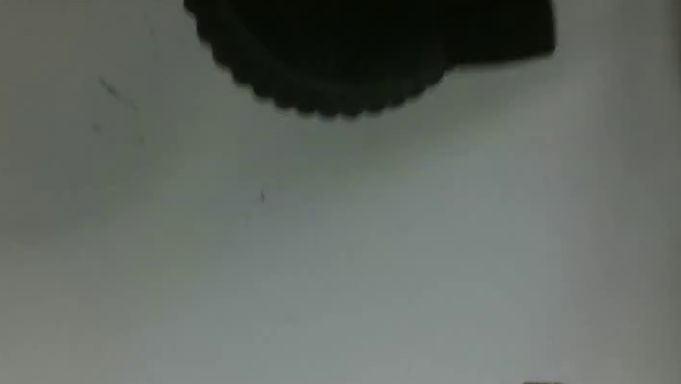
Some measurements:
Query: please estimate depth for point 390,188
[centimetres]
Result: Estimated at 33.5 centimetres.
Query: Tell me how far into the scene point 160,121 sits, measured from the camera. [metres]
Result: That's 0.309 metres.
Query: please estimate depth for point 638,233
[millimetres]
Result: The camera is 359 millimetres from point 638,233.
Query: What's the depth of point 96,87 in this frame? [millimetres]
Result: About 304 millimetres from the camera.
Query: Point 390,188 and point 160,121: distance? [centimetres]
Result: I'd say 9.0 centimetres.
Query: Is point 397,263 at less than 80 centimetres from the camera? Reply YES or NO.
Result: YES.
